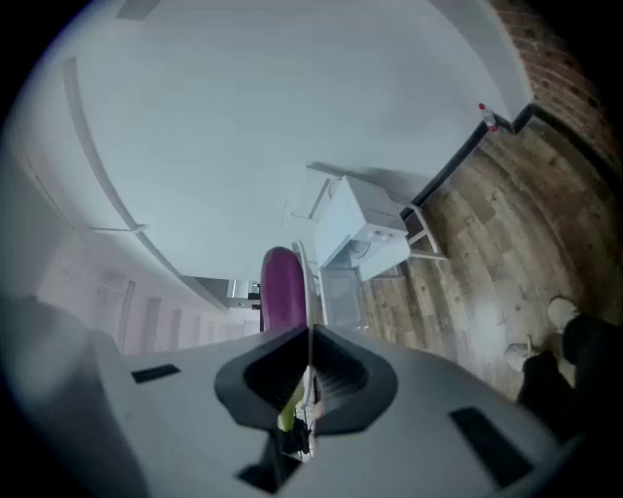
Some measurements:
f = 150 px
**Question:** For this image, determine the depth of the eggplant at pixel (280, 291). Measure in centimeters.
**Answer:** 13.6cm

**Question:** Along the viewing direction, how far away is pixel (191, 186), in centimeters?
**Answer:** 63.3cm

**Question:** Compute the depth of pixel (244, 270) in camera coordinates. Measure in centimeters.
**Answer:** 156.7cm

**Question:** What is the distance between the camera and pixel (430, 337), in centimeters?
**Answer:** 68.9cm

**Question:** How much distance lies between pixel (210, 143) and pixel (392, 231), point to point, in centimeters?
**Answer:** 84.1cm

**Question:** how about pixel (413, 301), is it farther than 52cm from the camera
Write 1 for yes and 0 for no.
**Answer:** 1

